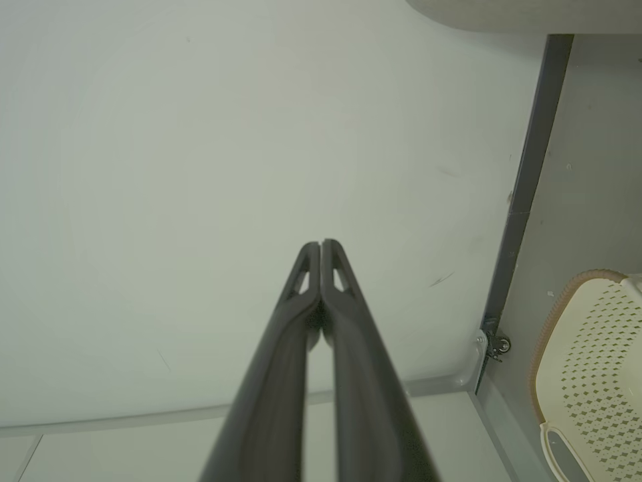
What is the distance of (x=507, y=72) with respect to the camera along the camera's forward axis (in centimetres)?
52.9

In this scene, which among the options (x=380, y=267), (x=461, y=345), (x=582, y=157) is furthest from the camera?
(x=461, y=345)

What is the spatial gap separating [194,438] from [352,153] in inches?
30.16

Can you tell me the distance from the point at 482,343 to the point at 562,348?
346mm

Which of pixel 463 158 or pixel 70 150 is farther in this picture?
pixel 463 158

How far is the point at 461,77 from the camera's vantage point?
1.717ft

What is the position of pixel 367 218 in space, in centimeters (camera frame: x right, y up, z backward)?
(8.8, 4.3, -63.8)

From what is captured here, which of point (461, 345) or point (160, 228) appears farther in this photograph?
point (461, 345)

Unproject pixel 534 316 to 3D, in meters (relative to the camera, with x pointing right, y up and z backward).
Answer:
(0.443, -0.158, -0.705)

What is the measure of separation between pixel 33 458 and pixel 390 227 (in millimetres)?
1008

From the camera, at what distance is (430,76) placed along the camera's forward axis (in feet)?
1.688

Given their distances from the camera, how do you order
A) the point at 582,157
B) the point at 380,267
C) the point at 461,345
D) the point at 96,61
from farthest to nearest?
the point at 461,345 > the point at 380,267 > the point at 582,157 > the point at 96,61

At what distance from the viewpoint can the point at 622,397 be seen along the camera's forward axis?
492mm

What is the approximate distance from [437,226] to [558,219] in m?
0.206

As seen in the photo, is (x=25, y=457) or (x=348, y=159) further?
(x=25, y=457)

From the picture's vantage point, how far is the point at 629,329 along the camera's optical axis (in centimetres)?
45.4

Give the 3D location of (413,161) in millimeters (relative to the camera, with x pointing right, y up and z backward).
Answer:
(161, 138, -588)

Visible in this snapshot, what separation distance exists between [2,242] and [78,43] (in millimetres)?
384

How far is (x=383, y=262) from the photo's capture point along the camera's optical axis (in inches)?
27.59

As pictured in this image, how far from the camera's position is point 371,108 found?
0.527 meters

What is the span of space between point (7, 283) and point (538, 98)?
39.88 inches

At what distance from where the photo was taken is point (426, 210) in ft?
2.124

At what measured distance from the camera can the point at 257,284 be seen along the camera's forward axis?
68.7cm
